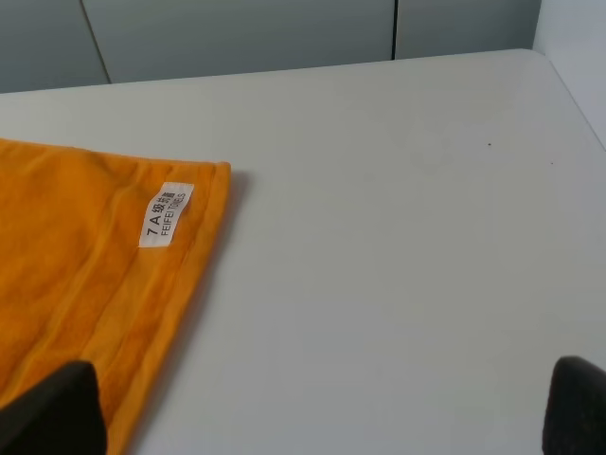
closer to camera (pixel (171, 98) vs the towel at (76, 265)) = the towel at (76, 265)
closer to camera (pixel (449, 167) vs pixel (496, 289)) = pixel (496, 289)
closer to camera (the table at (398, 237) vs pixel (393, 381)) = pixel (393, 381)
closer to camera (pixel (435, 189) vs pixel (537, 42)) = pixel (435, 189)
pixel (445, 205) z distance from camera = 49.5 cm
